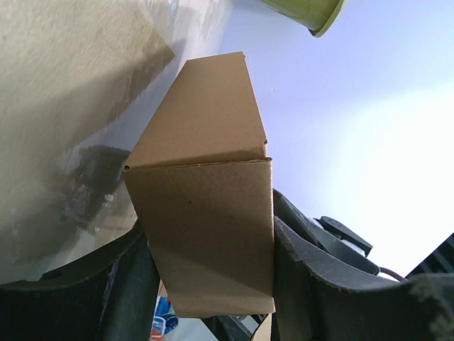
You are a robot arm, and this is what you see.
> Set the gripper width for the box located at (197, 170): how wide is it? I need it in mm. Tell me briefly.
50 mm or so.
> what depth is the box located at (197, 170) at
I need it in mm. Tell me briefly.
Roughly 91 mm.
